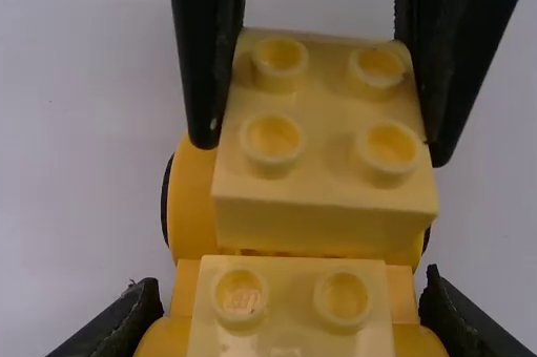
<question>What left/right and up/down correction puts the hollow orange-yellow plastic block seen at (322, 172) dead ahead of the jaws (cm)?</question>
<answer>right 0.6 cm and up 4.4 cm</answer>
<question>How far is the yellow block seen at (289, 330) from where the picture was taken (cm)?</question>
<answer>6.1 cm</answer>
